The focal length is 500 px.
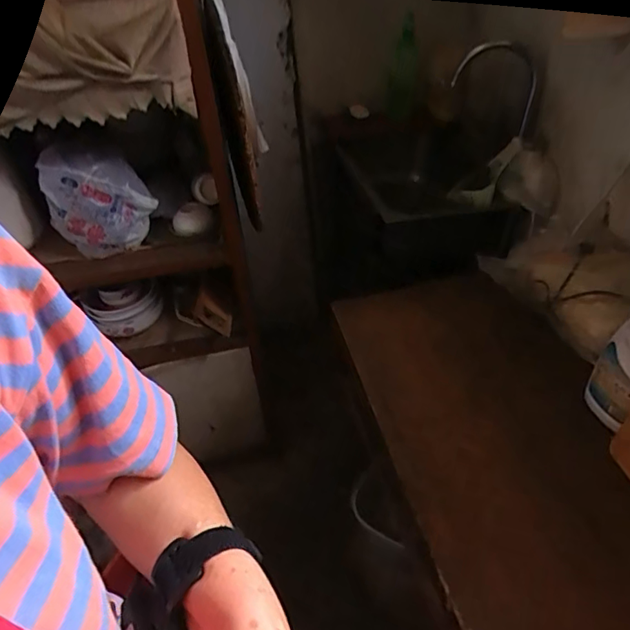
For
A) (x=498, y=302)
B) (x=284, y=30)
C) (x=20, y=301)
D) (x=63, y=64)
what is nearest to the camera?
(x=20, y=301)

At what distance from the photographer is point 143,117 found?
786 millimetres

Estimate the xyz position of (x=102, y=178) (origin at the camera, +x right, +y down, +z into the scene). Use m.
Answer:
(-0.387, -0.249, 0.919)

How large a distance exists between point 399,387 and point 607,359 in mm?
312

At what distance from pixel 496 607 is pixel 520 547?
86 mm

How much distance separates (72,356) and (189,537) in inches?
5.46

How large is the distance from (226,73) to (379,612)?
4.090 feet

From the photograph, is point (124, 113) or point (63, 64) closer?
point (63, 64)

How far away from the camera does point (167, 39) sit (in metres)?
0.699

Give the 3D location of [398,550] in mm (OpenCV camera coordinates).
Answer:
(193, 543, 1164)

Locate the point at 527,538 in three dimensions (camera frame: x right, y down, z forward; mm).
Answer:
(278, 293, 661)

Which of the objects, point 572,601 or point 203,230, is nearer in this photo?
point 572,601

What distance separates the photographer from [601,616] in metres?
0.588

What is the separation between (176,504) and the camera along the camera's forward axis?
0.346 m

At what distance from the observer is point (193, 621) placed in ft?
0.994

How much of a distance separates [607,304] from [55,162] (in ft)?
3.190

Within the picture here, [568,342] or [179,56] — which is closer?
[179,56]

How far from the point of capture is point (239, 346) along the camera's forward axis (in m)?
1.184

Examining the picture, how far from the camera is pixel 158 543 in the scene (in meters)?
0.335

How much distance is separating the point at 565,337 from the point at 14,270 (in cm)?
85.5

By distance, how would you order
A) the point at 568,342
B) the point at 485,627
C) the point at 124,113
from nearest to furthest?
the point at 485,627 < the point at 124,113 < the point at 568,342

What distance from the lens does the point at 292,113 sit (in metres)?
1.344

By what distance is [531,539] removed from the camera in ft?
2.161
